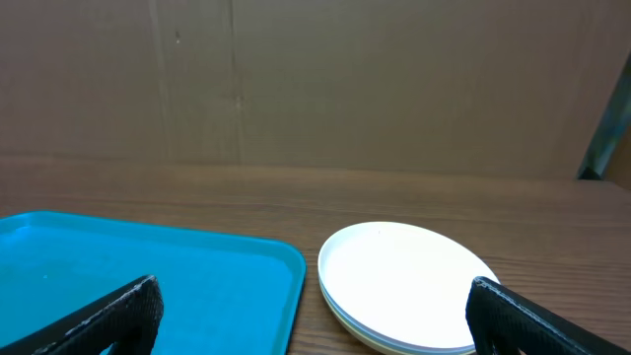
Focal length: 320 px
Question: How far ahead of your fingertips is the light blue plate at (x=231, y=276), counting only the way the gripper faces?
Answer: 7.9 inches.

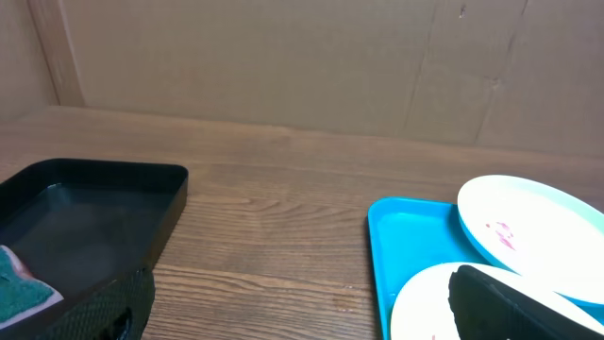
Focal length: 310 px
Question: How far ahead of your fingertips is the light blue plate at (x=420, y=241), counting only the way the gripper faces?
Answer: 8.4 inches.

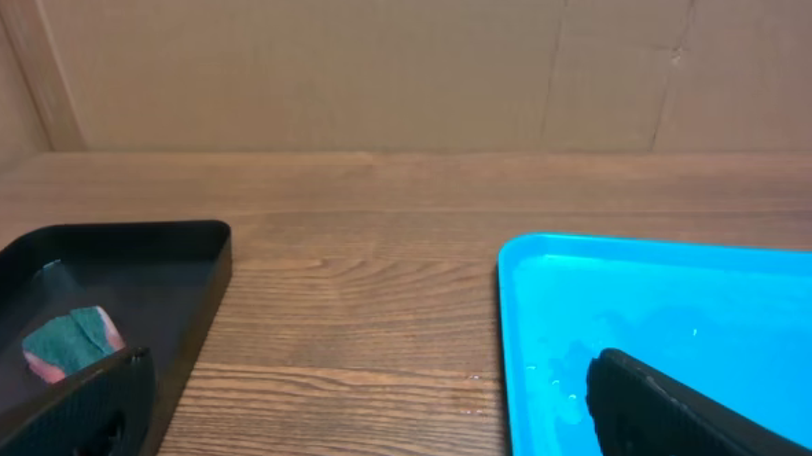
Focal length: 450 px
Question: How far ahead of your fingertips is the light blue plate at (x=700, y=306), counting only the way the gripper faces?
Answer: 7.8 inches.

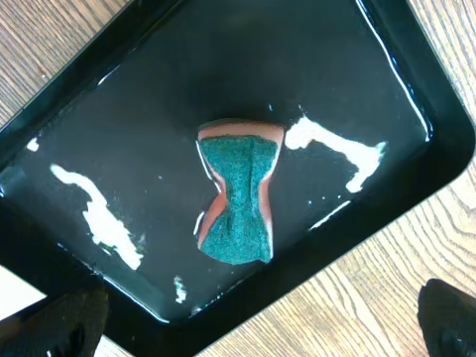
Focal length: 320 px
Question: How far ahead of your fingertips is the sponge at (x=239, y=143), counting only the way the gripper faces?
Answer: 4.1 inches.

